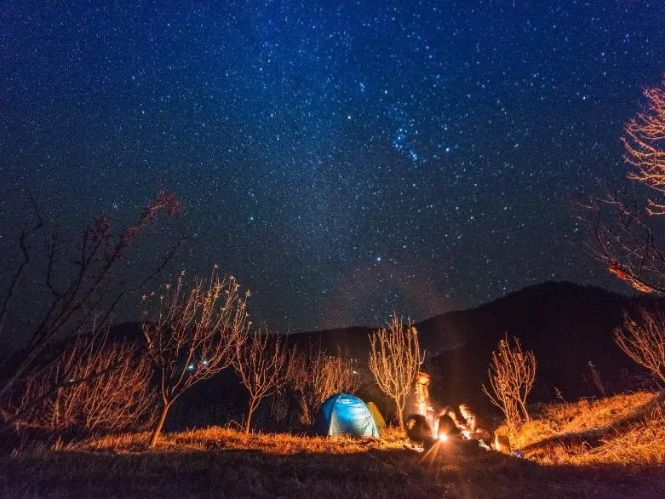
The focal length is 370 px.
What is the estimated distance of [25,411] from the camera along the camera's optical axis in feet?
6.96

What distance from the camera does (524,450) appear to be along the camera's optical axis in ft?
51.8

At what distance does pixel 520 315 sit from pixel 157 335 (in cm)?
7110

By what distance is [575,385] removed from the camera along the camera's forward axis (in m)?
41.5

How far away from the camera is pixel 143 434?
590 inches

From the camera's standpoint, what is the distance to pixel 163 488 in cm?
592

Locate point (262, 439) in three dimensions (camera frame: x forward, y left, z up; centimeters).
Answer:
(1578, 300, -821)

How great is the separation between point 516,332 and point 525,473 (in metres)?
62.6

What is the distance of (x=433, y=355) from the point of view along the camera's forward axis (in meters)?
64.3

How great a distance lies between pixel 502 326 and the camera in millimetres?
69162

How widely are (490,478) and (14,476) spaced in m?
8.67

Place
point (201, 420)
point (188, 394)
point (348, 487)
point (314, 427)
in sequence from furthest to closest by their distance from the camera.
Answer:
point (188, 394) > point (201, 420) > point (314, 427) > point (348, 487)

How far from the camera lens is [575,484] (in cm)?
738

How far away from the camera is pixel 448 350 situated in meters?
67.3

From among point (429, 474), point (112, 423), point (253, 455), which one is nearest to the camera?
point (429, 474)

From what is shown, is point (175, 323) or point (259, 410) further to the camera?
point (259, 410)

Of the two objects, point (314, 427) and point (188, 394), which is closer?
point (314, 427)

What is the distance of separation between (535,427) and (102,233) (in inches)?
916

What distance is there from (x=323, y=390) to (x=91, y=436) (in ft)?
63.9

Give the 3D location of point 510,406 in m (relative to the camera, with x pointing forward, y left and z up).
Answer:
(18.80, -9.24, -8.18)

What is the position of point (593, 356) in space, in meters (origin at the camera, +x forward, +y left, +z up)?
(45.90, -33.27, -13.65)

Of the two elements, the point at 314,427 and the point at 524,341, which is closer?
the point at 314,427

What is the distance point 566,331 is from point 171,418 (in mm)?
54439
